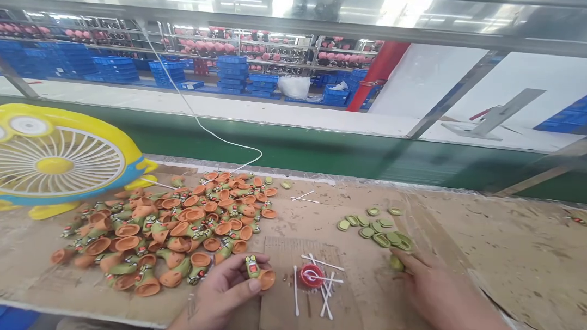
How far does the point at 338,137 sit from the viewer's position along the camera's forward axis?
83.5cm

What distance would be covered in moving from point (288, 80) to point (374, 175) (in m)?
3.292

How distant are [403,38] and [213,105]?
89.4 cm

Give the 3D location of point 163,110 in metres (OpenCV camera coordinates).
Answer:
(-0.686, -0.386, 0.777)

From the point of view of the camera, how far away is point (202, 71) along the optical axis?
14.080 feet

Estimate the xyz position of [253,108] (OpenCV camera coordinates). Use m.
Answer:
(-0.245, -0.449, 0.979)

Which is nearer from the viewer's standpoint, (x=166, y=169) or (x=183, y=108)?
(x=166, y=169)

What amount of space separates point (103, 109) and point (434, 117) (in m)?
1.536

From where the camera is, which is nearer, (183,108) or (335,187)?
(335,187)

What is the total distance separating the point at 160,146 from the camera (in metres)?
0.550

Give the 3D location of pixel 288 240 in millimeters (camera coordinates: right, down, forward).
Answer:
(-13, 208, 370)

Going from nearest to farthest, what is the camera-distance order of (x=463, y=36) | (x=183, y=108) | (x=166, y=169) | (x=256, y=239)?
1. (x=256, y=239)
2. (x=166, y=169)
3. (x=463, y=36)
4. (x=183, y=108)

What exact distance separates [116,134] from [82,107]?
792 millimetres

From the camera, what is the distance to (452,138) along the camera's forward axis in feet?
3.532

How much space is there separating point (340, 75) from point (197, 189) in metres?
6.715

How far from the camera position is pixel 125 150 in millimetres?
308

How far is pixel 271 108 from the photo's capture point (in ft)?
3.325

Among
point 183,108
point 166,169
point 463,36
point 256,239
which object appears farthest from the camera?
point 183,108

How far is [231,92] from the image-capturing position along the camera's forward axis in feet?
10.059

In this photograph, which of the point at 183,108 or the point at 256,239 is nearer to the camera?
the point at 256,239

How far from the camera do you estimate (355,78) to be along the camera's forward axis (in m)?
3.285

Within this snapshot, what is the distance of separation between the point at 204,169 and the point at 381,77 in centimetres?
192.5

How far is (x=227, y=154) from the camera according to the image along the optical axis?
22.74 inches
